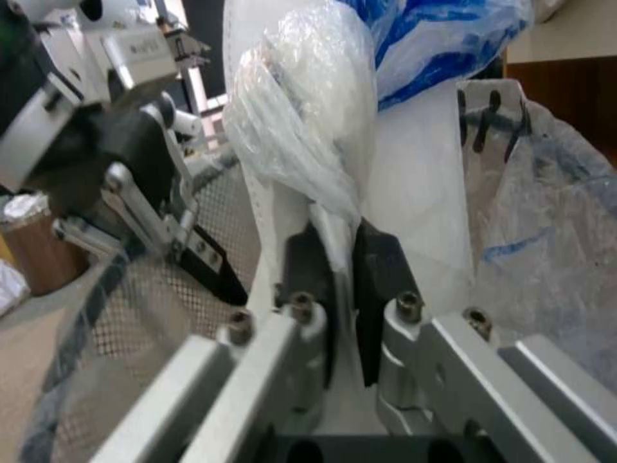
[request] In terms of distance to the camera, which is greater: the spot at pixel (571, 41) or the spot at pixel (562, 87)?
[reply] The spot at pixel (562, 87)
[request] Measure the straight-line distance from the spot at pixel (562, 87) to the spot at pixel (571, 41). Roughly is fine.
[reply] About 23 cm
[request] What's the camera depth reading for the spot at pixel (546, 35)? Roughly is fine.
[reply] About 70 cm
